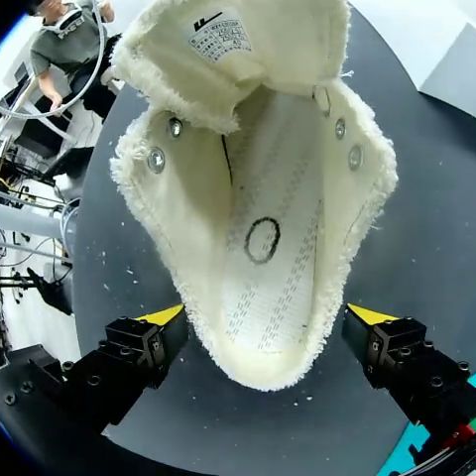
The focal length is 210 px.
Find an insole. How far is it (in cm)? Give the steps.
Position in the image: (274, 158)
Endpoints: (231, 219), (316, 223)
Size in the image = √((316 - 231)² + (223 - 219)²) = 85 px
Physical size ≈ 6.0 cm
Distance from the camera = focal length × physical size / size in the image = 210 × 6.0 / 85 = 14.8 cm
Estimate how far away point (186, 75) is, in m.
0.063
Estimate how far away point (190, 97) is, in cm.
6.8
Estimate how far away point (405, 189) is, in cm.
15.6
